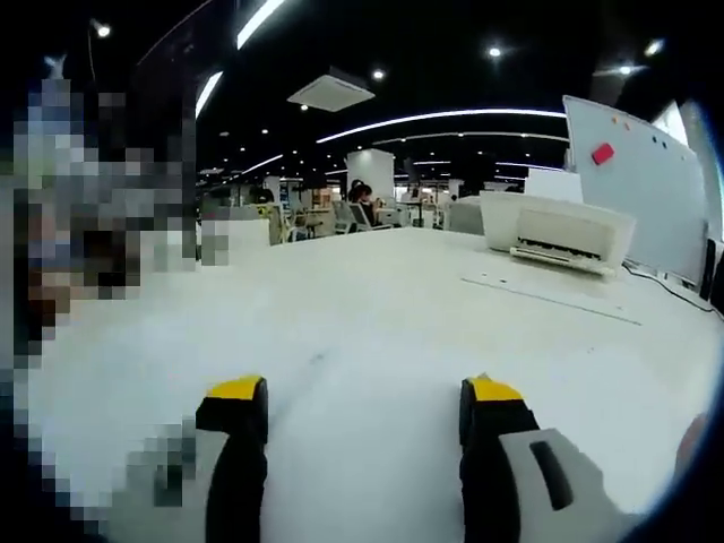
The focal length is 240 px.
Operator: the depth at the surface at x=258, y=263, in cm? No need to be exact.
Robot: around 40 cm
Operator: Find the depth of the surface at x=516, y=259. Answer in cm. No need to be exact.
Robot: around 43 cm
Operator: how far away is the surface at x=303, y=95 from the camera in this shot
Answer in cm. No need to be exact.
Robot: around 255 cm
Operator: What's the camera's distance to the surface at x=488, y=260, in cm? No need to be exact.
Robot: around 42 cm
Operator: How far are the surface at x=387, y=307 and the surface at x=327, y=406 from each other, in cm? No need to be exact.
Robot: around 13 cm
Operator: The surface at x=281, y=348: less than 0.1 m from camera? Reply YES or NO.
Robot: NO
